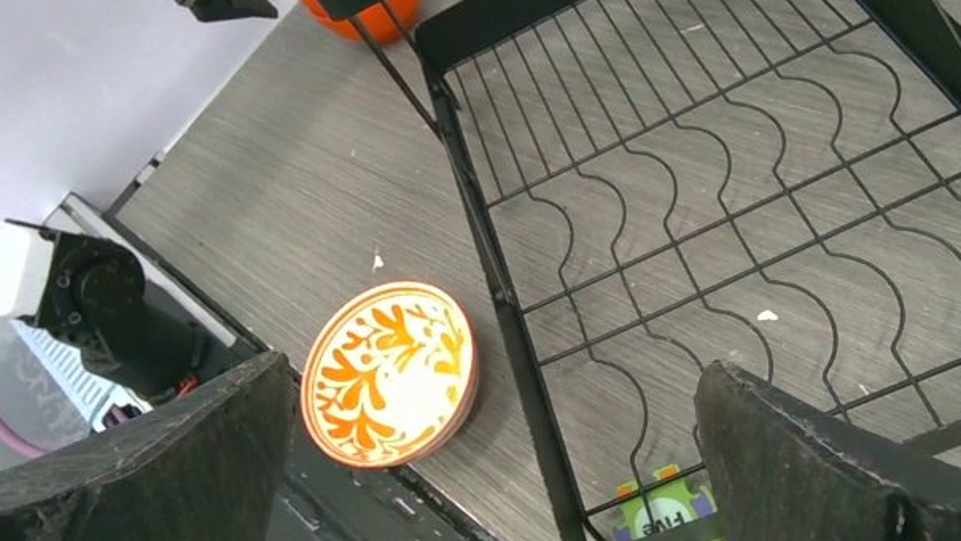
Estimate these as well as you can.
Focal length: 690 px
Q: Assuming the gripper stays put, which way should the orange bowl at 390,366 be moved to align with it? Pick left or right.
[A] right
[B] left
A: A
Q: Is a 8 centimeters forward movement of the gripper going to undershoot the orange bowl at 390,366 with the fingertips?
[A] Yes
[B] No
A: A
